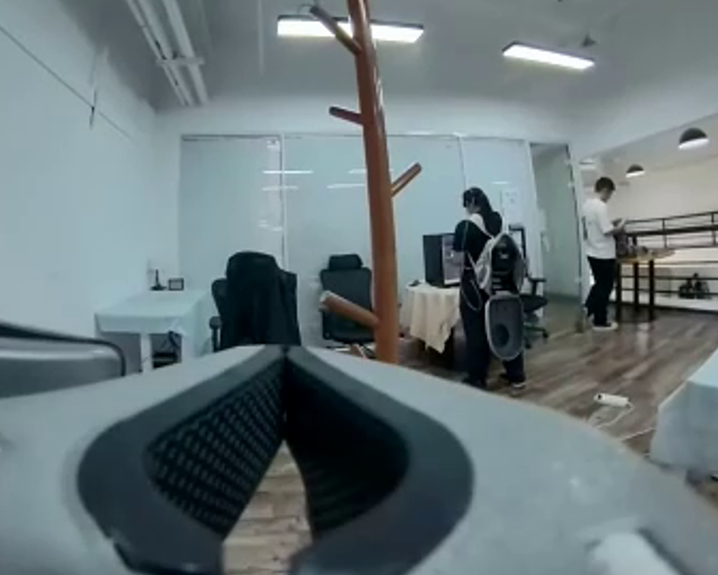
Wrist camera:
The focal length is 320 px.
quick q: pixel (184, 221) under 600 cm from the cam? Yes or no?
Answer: yes
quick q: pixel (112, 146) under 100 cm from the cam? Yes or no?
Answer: no
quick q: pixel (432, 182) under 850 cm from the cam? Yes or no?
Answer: yes
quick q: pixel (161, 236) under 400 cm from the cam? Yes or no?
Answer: yes
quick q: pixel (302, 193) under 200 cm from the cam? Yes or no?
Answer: no
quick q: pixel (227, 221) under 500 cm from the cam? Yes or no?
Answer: yes
